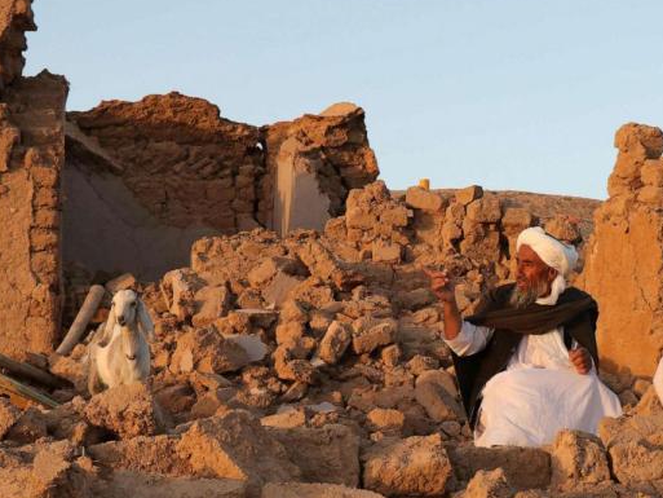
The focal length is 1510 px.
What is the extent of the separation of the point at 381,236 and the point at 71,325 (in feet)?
9.18

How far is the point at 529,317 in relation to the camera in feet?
21.3

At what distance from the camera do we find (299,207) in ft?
53.8

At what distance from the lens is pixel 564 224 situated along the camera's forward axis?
1232 centimetres

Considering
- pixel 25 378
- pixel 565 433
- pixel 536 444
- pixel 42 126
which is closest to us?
pixel 565 433

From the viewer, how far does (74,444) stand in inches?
169

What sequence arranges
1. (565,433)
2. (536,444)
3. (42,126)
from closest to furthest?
1. (565,433)
2. (536,444)
3. (42,126)

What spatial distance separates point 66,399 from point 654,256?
4.51 metres

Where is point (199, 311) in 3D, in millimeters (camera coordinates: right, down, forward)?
(-1053, 496, 12098)

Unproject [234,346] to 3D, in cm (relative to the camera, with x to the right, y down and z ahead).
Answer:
(-69, 69, 1082)

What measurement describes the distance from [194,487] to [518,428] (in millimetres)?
2425

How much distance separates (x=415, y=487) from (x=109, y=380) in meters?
5.42

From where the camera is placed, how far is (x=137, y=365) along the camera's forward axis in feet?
31.3

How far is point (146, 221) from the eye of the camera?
1645 centimetres

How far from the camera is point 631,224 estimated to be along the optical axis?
11536 mm

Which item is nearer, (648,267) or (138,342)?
(138,342)

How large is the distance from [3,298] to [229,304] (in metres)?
2.09

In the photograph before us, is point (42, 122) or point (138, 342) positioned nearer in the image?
point (138, 342)

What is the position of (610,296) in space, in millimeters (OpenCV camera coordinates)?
(2147, 367, 11538)

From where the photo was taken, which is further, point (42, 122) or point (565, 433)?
point (42, 122)

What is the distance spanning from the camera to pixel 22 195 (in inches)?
513

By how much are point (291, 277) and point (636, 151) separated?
301cm

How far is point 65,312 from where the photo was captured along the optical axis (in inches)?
527
